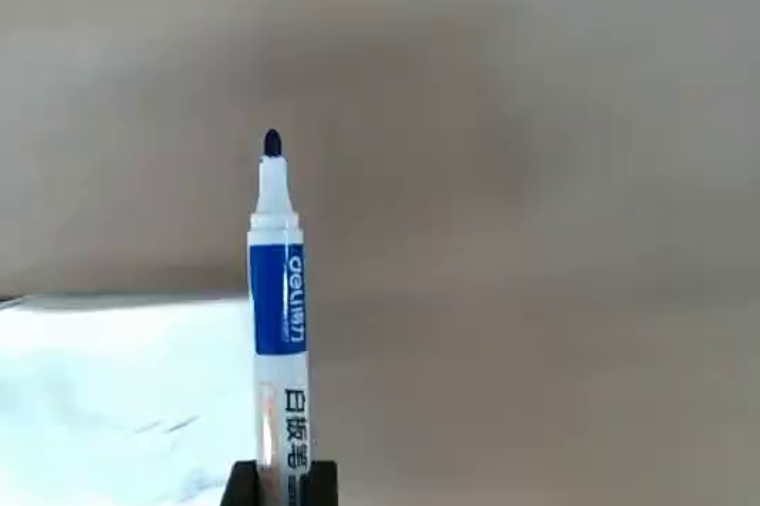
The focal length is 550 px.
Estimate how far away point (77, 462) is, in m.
0.35
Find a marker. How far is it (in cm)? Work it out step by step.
Pixel: (274, 238)
Endpoints: (255, 380), (308, 378)
Size in the image = √((308 − 255)² + (380 − 378)²) = 53 px
Real size ≈ 1.3 cm
Depth = focal length × real size / size in the image = 550 × 1.3 / 53 = 13.5 cm
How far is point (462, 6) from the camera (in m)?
0.19
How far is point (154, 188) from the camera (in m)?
0.25
